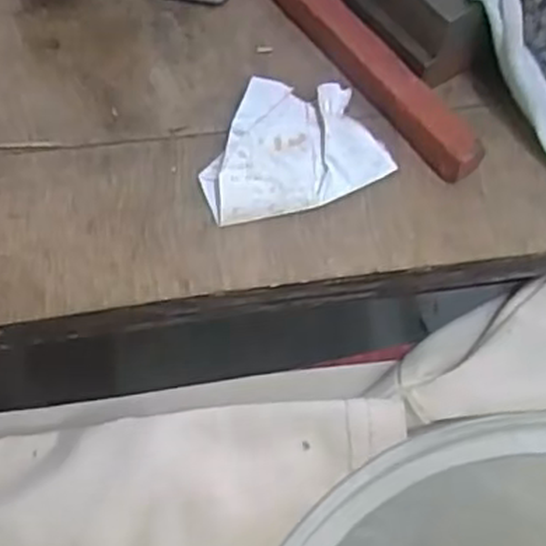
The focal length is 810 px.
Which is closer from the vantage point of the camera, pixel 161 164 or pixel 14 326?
pixel 14 326

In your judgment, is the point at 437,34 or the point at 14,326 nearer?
the point at 14,326

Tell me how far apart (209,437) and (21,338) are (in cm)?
5.7

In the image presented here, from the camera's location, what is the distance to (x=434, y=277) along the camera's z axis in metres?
0.231

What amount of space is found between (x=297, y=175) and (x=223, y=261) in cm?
3.2

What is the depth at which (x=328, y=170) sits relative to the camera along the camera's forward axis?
0.230 metres

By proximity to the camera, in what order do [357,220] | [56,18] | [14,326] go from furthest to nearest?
[56,18] → [357,220] → [14,326]

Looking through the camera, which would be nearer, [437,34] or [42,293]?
[42,293]

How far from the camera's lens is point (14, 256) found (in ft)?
0.702

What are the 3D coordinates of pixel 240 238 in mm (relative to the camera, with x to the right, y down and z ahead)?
(-9, -10, 224)

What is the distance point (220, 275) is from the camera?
0.218 meters

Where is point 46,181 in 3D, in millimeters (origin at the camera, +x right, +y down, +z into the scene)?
(-64, -26, 226)

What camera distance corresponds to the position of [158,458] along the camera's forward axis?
0.209 meters

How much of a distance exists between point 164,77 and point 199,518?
0.130 meters

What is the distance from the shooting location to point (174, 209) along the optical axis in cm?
22.6

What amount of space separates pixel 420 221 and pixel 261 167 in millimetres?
48

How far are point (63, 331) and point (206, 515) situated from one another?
0.201 feet

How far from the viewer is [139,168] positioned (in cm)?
23.1

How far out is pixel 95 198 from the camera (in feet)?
0.739

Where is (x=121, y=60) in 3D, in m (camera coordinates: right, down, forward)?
(-0.047, -0.066, 0.249)

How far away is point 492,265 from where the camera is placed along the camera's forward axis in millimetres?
231

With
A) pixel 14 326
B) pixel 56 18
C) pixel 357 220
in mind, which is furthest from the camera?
pixel 56 18

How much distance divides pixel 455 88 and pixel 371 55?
0.031 metres
